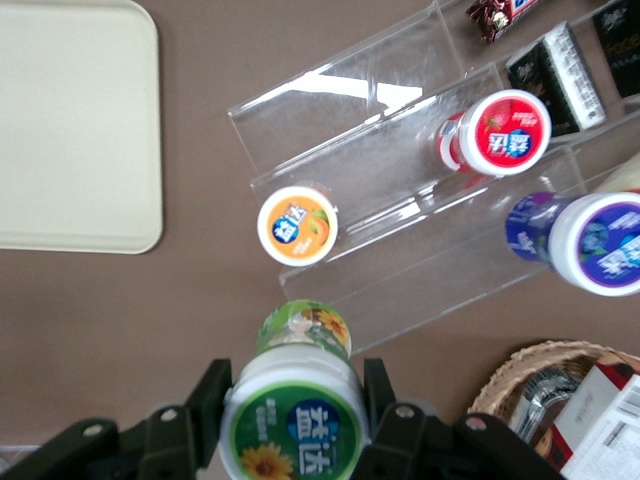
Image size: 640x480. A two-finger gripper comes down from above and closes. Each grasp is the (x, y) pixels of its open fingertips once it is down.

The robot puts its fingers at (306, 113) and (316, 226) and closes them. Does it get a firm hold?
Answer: No

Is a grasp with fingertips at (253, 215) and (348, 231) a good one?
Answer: Yes

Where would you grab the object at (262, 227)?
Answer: [[261, 190], [340, 254]]

